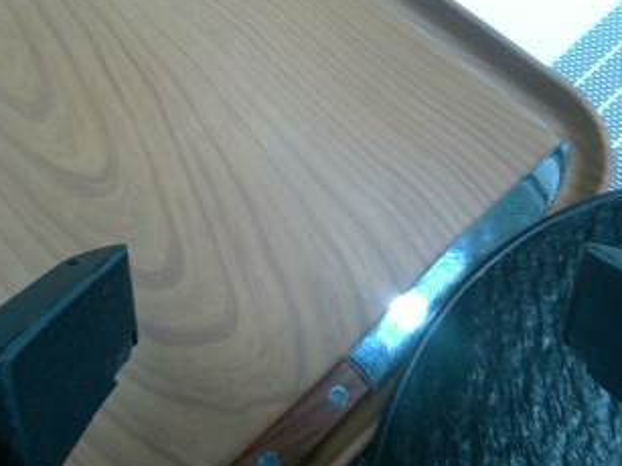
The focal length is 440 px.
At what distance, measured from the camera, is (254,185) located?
0.524 ft

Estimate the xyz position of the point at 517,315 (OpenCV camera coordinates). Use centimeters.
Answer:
(5.8, 2.3, 12.4)

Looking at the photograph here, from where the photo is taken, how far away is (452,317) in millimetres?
123

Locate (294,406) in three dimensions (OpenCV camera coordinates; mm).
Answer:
(-5, 53, 135)

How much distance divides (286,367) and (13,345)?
0.09m

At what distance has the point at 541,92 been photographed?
0.16 m

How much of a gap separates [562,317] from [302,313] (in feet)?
0.25

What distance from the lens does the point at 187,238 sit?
0.16m

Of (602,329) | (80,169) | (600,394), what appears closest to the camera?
(602,329)

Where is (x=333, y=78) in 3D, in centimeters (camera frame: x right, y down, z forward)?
(0.9, -6.0, 17.1)

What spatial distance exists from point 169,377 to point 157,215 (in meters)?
0.06

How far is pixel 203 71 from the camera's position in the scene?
0.18 meters

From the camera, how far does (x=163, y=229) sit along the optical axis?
0.16 meters

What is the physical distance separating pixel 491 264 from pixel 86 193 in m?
0.14

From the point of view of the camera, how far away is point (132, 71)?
179mm

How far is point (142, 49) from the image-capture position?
0.18 m

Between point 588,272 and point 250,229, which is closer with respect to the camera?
point 588,272

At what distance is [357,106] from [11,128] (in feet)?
0.46

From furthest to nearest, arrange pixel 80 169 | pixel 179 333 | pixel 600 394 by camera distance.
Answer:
pixel 80 169
pixel 179 333
pixel 600 394

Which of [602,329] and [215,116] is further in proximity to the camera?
[215,116]

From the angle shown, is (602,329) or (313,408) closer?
(602,329)

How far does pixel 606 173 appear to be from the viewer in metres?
0.14

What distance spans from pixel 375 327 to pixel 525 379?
4.4 centimetres
